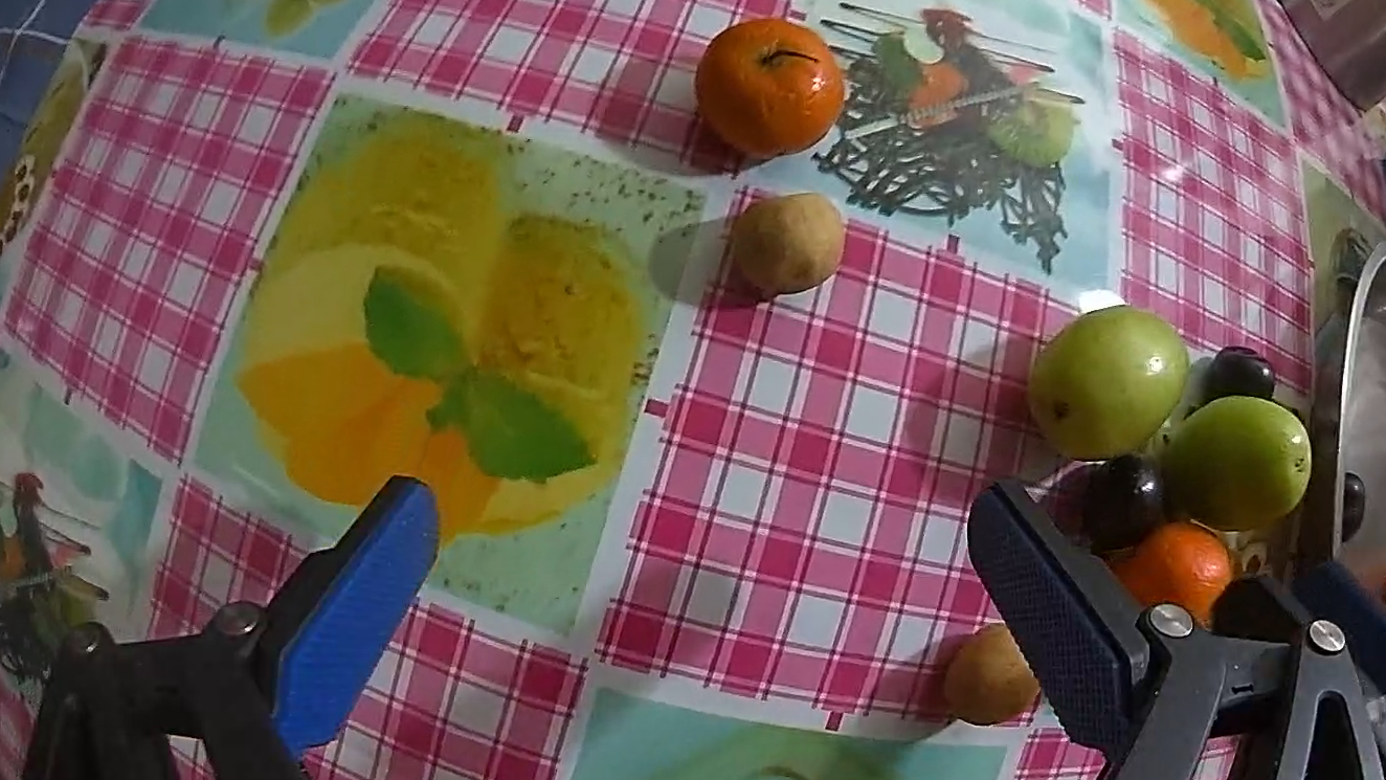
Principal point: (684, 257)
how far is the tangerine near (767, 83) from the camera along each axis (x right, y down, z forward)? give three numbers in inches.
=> (0.6, -1.9, 5.7)
